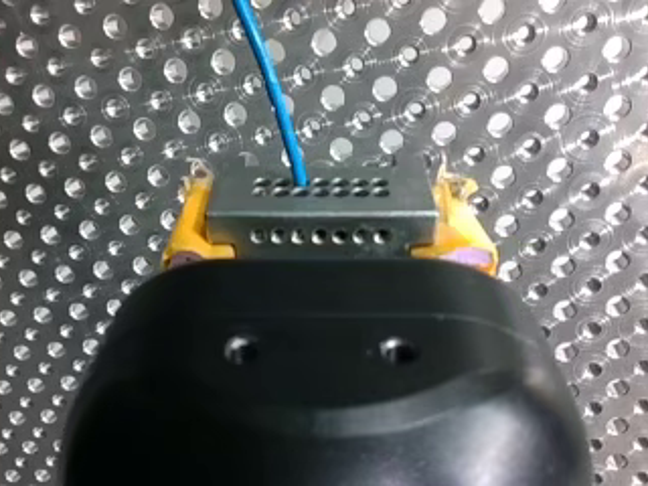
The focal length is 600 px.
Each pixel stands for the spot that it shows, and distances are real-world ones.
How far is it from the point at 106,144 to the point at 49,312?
0.320ft

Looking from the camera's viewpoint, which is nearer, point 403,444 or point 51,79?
point 403,444

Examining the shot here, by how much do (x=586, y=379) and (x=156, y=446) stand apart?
241mm

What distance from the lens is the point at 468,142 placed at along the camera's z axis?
9.23 inches

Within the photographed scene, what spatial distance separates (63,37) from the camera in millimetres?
241

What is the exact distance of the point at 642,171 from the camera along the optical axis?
0.755 feet

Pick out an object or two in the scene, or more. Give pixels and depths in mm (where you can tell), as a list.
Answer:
- grey connector (325, 207): 125 mm
- blue cable (270, 82)

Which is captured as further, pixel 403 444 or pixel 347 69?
pixel 347 69

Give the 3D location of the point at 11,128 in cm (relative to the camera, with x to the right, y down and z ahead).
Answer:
(-13.5, -4.9, 25.9)

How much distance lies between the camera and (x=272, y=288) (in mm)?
86

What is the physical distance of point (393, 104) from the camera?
233 millimetres

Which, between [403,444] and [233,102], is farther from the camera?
[233,102]

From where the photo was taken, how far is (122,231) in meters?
0.271

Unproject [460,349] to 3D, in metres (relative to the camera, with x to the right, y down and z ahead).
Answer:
(0.017, 0.013, 0.076)

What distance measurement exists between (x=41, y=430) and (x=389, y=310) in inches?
12.36

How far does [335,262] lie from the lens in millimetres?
91

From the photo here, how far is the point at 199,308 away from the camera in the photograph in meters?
0.082
